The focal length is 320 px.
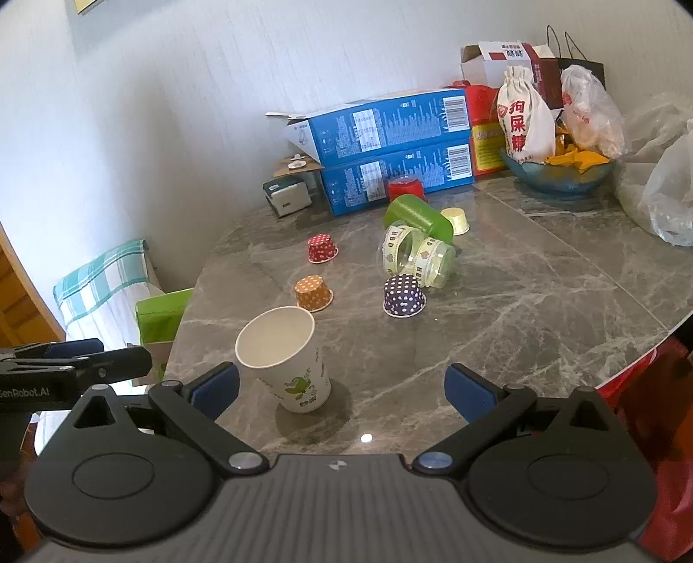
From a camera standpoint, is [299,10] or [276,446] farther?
[299,10]

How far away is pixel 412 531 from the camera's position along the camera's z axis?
0.038 meters

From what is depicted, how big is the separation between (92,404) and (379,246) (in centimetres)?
46.5

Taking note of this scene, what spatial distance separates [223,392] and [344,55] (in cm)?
84.8

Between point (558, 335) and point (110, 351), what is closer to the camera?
point (110, 351)

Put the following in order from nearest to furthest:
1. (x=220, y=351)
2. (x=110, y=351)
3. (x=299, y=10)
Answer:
(x=110, y=351)
(x=220, y=351)
(x=299, y=10)

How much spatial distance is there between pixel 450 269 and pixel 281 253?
31.5 cm

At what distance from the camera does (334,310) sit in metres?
0.397

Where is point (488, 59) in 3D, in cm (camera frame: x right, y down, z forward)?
(35.6, -55.6, 61.4)

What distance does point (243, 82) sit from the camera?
2.248ft

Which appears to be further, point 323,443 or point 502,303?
point 502,303

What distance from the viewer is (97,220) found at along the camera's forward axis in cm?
78.2

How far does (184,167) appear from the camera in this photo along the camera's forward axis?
0.770m

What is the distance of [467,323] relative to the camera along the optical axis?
319 mm

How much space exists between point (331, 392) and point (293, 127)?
465mm

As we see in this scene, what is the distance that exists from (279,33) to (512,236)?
723 mm

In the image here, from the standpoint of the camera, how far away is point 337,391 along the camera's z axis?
29.3cm

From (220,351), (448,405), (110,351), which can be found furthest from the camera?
(220,351)

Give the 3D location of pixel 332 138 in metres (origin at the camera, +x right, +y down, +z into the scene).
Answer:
(-0.025, -0.260, 0.552)

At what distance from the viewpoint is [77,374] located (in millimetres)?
113

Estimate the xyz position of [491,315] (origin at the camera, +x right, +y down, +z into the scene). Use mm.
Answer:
(154, 35, 319)

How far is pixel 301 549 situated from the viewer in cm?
3.4

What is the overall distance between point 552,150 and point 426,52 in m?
0.473
